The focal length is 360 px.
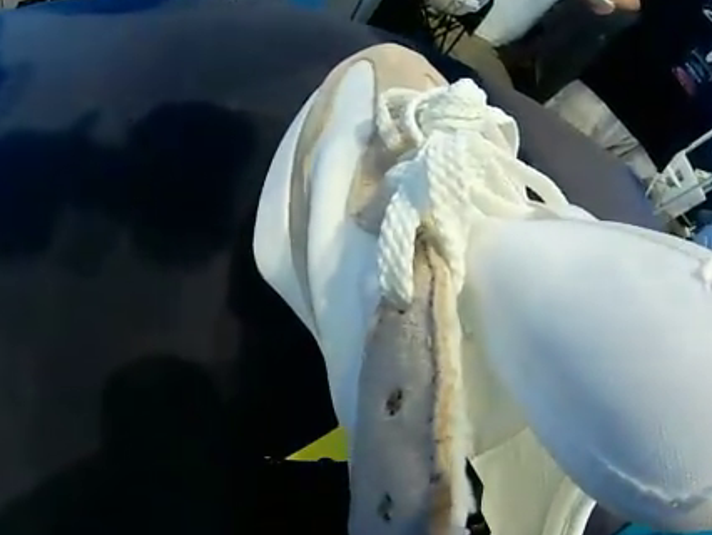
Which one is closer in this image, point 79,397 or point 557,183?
point 79,397

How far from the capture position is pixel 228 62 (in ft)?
0.91

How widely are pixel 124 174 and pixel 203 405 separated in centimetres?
16.2

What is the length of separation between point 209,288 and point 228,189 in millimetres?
71

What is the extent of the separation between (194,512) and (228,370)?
0.09m

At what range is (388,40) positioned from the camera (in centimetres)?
38.9

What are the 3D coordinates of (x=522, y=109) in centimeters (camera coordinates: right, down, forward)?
(24.8, -24.3, 45.6)

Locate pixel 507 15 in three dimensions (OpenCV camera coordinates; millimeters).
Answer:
(1254, -2177, 2249)

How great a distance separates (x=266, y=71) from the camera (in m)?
0.29

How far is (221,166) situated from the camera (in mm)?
231

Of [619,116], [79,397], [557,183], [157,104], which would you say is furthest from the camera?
[619,116]

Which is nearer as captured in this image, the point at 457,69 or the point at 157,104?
the point at 157,104

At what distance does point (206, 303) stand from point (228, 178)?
0.09 m

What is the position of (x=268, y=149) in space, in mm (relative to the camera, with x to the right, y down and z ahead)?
(-66, -89, 252)

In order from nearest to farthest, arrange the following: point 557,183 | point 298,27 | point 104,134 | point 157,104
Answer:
point 104,134
point 157,104
point 298,27
point 557,183

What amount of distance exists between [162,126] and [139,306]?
0.14 meters

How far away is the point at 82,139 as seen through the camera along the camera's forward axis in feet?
0.64

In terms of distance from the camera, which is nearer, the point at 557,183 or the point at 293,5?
the point at 293,5

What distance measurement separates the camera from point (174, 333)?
0.18 m

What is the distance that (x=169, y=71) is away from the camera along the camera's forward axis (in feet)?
0.82

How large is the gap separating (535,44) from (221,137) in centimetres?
307.0

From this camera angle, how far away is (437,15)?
185.8cm

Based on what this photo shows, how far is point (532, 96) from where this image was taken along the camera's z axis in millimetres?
2229
